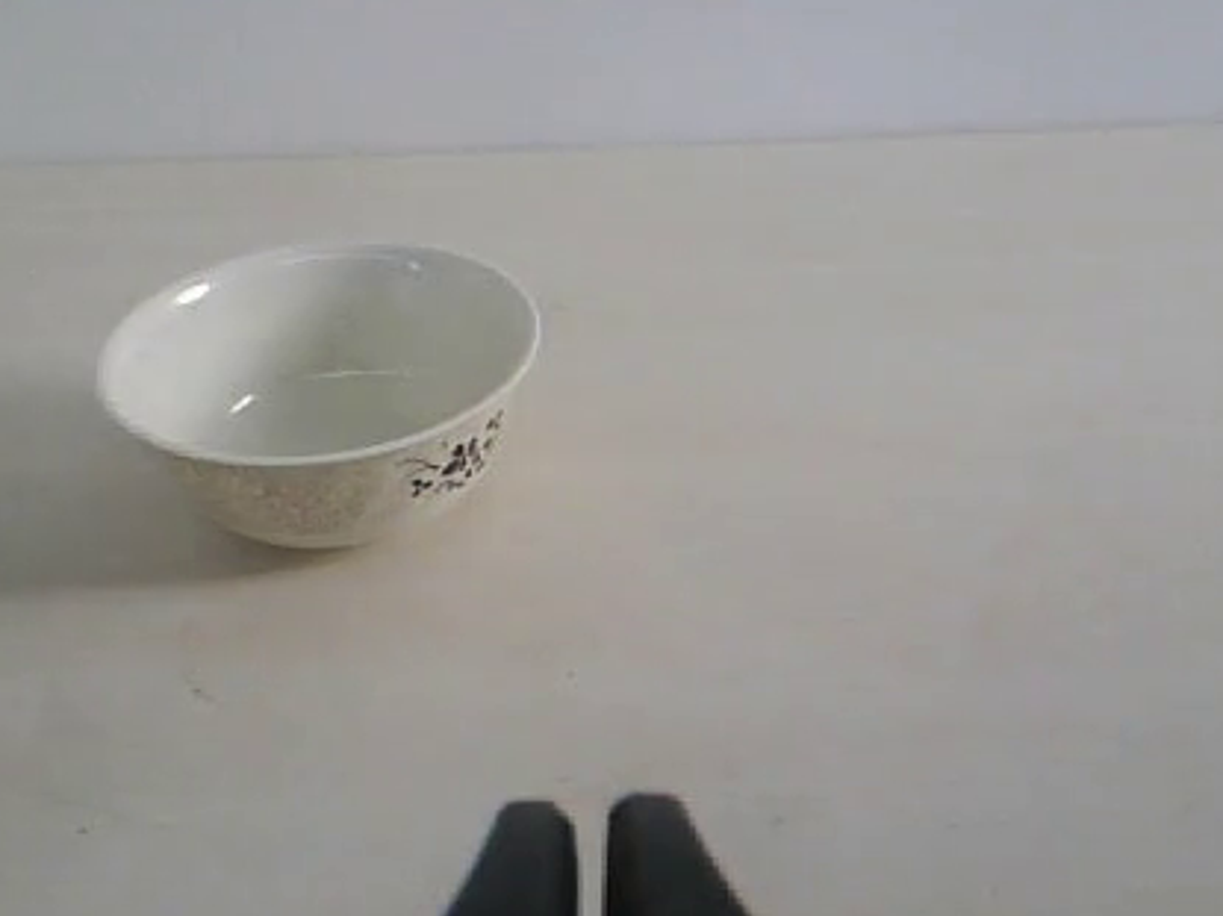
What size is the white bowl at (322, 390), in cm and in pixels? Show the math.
True span ~ 11.0 cm
Opposite edges: (101, 396), (511, 396)
Span in pixels = 511 - 101 = 410 px
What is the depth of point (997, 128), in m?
0.672
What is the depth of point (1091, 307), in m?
0.538
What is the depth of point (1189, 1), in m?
0.641
